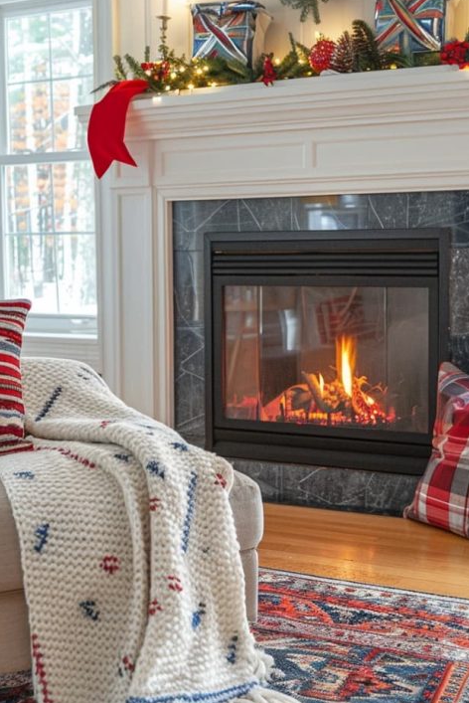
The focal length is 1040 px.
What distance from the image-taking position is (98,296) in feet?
13.7

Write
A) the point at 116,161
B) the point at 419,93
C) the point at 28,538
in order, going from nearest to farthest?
the point at 28,538, the point at 419,93, the point at 116,161

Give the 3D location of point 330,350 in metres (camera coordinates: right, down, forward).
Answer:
(0.34, 0.00, 3.74)

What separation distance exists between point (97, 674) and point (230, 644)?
28cm

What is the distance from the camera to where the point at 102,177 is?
13.1 feet

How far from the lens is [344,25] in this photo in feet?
11.9

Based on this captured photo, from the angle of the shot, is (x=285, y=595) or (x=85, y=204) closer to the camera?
(x=285, y=595)

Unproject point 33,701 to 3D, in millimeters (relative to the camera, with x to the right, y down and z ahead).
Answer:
(-404, 700, 2120)

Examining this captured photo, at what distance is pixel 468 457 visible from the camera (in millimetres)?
3245

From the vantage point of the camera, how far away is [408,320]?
3590mm

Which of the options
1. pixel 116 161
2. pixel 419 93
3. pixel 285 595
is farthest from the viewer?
pixel 116 161

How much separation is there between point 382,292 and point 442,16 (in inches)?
37.2

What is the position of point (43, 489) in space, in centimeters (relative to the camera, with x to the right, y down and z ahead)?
(-37, 27, 205)

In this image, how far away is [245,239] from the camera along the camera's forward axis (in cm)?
379

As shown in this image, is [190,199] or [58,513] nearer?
[58,513]

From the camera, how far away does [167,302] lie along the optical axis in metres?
3.97

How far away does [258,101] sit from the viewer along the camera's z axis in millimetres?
3580

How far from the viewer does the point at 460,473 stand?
10.7 ft

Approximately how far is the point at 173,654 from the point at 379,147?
81.3 inches

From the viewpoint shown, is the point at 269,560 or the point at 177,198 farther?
the point at 177,198

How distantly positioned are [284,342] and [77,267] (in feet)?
3.63

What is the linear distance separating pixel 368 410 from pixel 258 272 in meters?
0.64

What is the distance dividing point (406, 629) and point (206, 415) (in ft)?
5.30
